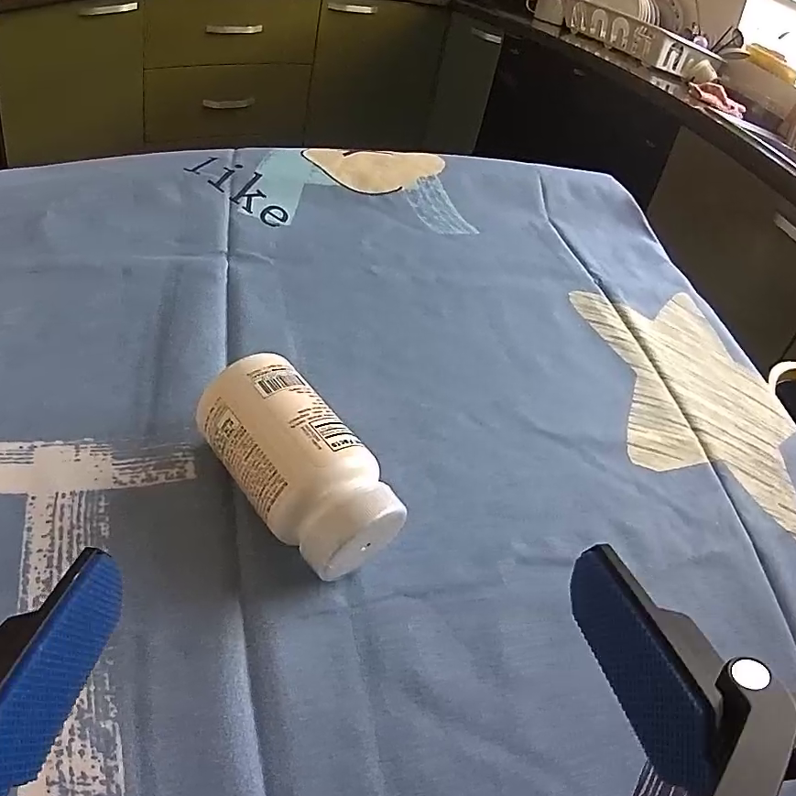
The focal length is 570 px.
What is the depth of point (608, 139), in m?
0.99
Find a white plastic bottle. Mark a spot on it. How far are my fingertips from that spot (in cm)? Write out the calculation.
Where the fingertips would meet: at (337, 548), depth ≈ 13.1 cm
White plastic bottle: at (300, 465), depth ≈ 18.8 cm
Ahead = object depth − fingertip depth = 18.8 − 13.1 = 5.7 cm
Right of the fingertips ≈ -1.2 cm
Down from the fingertips ≈ -1.3 cm
Straight-line distance = √(ahead² + right² + down²) = √(5.7² + (-1.2)² + (-1.3)²) = 6.0 cm
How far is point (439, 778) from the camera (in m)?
0.16
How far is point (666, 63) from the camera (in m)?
1.02
